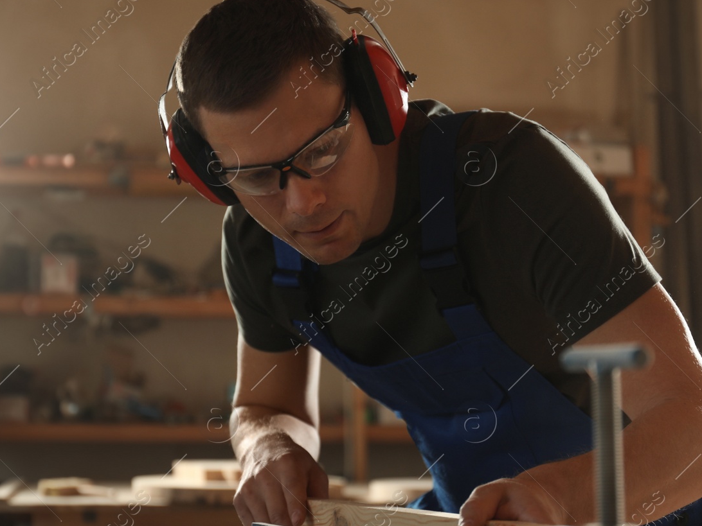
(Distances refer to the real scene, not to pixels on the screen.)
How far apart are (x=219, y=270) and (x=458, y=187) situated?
2.61 metres

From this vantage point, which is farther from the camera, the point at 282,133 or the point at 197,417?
the point at 197,417

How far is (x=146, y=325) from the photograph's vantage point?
12.8ft

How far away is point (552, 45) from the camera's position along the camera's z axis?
4.24 m

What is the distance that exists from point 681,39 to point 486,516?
11.6ft

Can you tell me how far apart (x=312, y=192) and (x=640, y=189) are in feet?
8.35

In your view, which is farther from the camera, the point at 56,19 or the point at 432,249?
the point at 56,19

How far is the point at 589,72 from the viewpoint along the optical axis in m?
4.24

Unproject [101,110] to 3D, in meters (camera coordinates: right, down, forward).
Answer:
(-1.05, -0.64, 3.98)

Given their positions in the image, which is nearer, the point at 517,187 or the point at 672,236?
the point at 517,187

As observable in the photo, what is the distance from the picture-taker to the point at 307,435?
162cm

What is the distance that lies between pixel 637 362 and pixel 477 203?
2.40 feet

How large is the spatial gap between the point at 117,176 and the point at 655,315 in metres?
2.77

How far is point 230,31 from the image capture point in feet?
3.97

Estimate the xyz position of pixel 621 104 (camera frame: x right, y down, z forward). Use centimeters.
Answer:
(119, -70, 418)

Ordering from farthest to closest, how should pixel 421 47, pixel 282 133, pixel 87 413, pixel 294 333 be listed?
pixel 421 47 > pixel 87 413 > pixel 294 333 > pixel 282 133

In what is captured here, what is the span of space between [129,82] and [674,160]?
7.45 ft

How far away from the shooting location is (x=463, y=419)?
1.41 meters

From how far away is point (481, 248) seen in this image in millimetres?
1274

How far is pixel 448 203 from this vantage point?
1272 mm

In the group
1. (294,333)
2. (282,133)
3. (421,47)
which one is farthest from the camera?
(421,47)

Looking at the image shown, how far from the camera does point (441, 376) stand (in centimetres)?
137

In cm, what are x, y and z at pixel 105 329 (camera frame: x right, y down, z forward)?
(-100, 27, 383)
